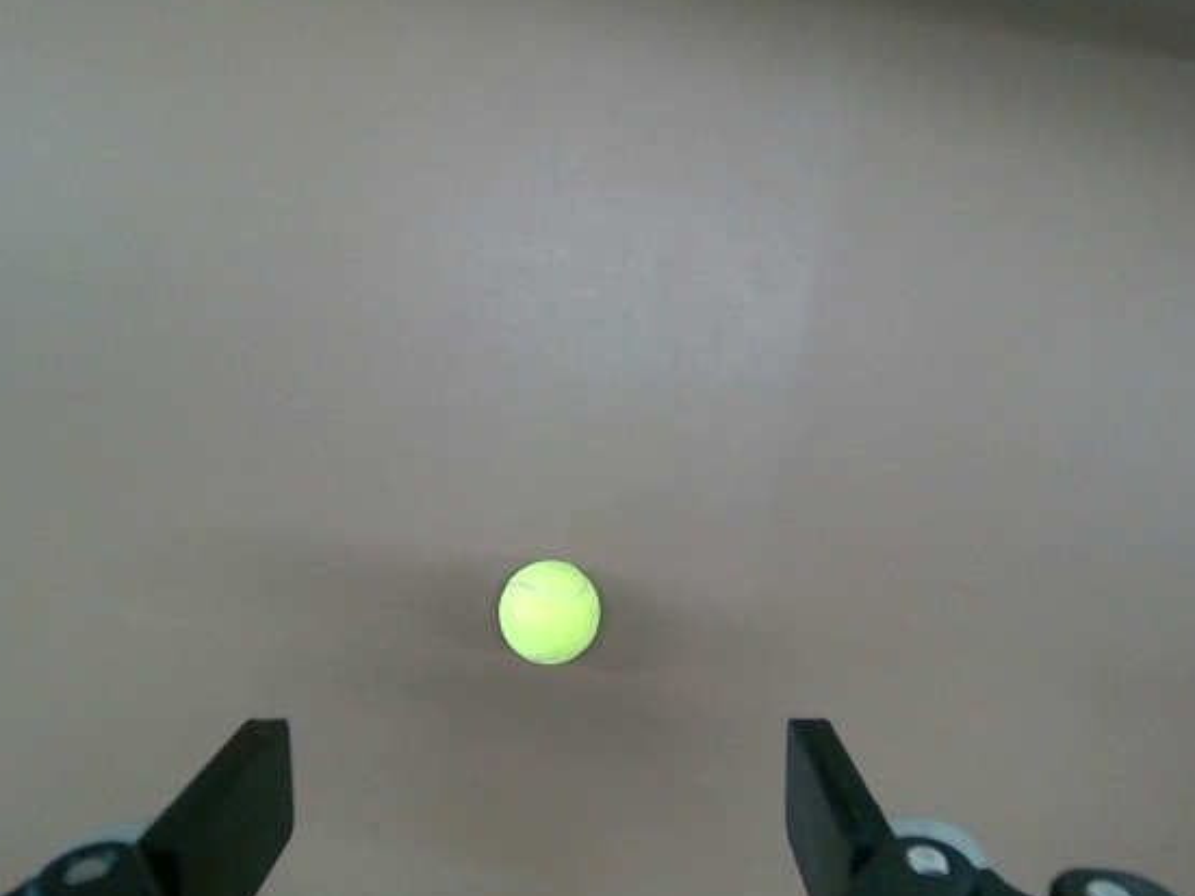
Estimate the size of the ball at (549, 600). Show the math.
Actual size: about 6.6 cm
Edges: (549, 560), (549, 664)
Size in pixels = 664 - 560 = 104 px
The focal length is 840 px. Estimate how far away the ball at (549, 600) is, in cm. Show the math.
Depth = focal length * actual size / size in pixels = 840 * 6.6 / 104 = 53.3 cm
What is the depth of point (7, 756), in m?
0.572
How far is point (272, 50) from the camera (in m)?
0.549
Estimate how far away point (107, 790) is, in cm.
57.4
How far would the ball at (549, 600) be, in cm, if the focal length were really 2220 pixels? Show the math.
Depth = focal length * actual size / size in pixels = 2220 * 6.6 / 104 = 140.9 cm
